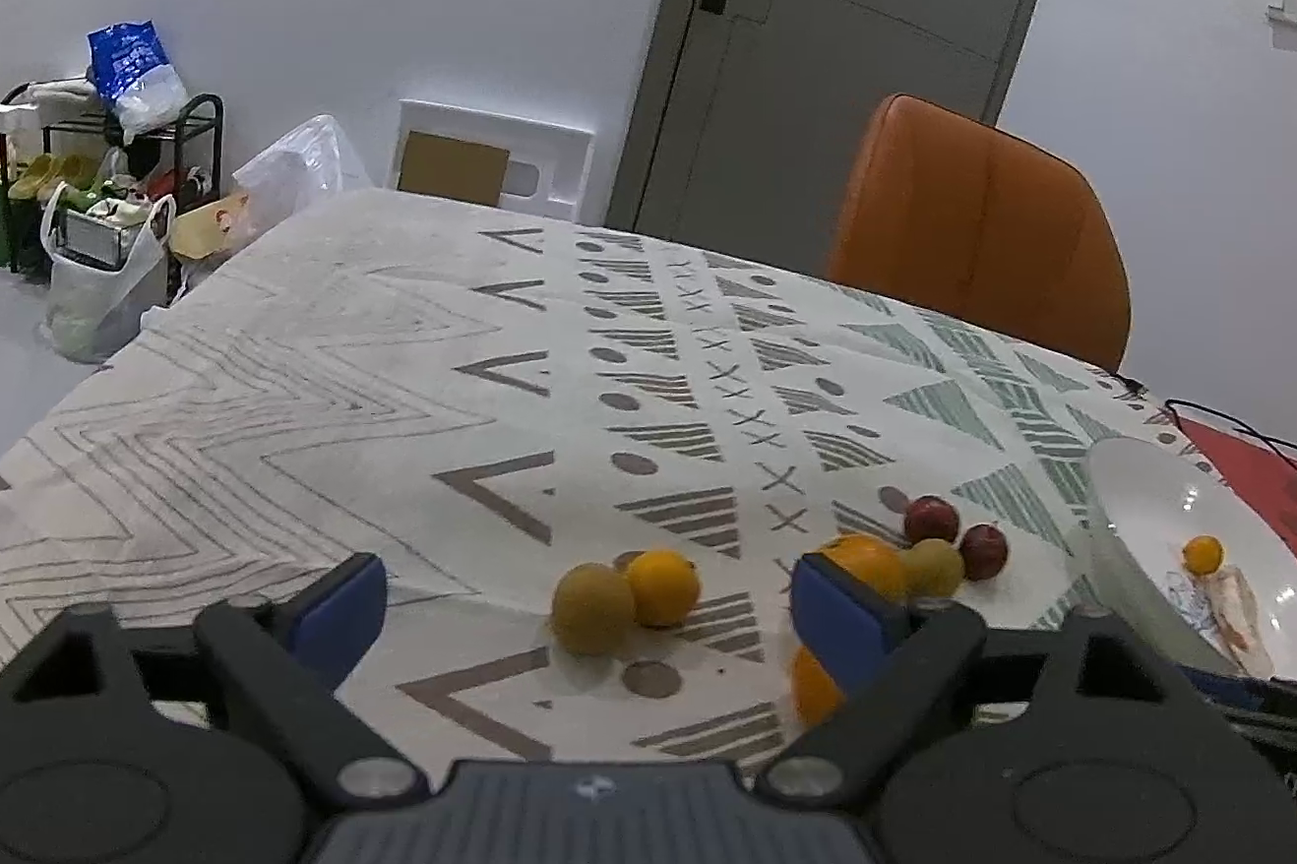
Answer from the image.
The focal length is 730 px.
<question>Determine the physical width of the brown-green round fruit @ (x=590, y=609). No need to be exact.</question>
<answer>Around 1 inch.</answer>
<question>Of the two, the patterned cloth @ (x=492, y=401) and the small orange fruit @ (x=661, y=578), which is closest to the camera?</question>
<answer>The small orange fruit.</answer>
<question>is the small orange fruit @ (x=661, y=578) over 2 inches wide</question>
<answer>Nope.</answer>
